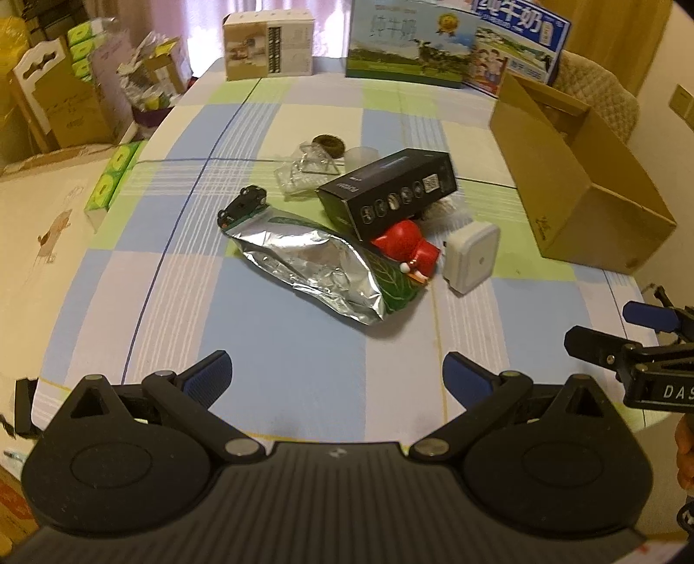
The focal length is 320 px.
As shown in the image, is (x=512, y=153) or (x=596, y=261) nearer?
(x=596, y=261)

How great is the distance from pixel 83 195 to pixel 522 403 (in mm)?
1087

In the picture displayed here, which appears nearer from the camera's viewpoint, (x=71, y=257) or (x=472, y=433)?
(x=472, y=433)

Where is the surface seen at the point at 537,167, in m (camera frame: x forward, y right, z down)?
(0.372, 0.280, -0.153)

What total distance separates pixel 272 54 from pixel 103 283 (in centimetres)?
52.8

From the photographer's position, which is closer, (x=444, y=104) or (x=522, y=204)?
(x=522, y=204)

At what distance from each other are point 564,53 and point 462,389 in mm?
914

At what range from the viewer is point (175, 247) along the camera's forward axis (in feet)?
1.07

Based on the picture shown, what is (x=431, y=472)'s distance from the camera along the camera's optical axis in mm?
52

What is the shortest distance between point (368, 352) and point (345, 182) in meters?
0.17

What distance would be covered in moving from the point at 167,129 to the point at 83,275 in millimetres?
300

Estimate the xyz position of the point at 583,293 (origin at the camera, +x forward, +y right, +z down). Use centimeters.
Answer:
(33.6, 32.4, 2.1)

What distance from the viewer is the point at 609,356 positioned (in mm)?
134

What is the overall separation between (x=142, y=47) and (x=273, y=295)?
117.0 centimetres

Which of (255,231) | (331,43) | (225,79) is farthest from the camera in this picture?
(331,43)

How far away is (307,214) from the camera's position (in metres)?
0.37

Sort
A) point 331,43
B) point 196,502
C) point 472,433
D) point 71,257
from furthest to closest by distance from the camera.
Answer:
point 331,43, point 71,257, point 472,433, point 196,502

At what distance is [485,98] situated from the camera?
623 mm

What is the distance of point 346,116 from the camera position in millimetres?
500

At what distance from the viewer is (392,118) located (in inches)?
20.10

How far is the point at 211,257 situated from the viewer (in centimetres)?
32.3

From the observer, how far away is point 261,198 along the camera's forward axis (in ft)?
1.14

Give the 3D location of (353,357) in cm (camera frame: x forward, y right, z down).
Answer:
(27.6, 1.4, 7.0)
